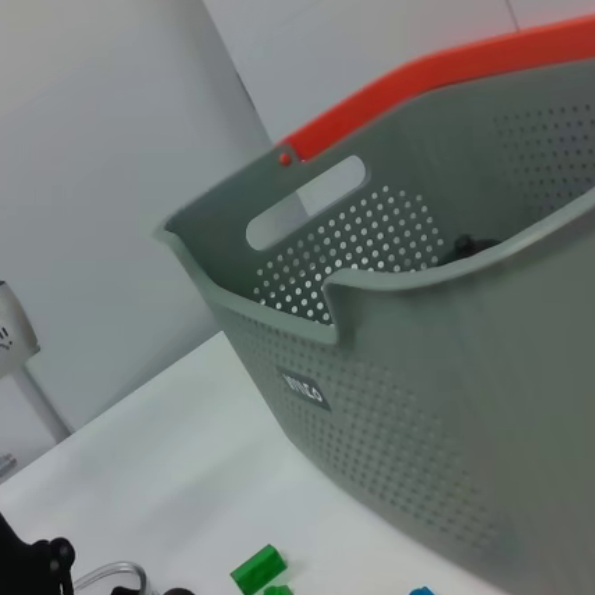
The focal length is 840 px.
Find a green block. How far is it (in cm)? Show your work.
Location: (264, 566)
Edges: (239, 586), (278, 555)
Apparent span = sqrt((278 - 239)^2 + (586 - 555)^2) = 50 px
Actual span: about 2.9 cm
Depth = focal length * actual span / apparent span = 840 * 2.9 / 50 = 48.7 cm
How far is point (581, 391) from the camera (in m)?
0.315
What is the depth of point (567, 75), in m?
0.511
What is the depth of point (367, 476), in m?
0.463
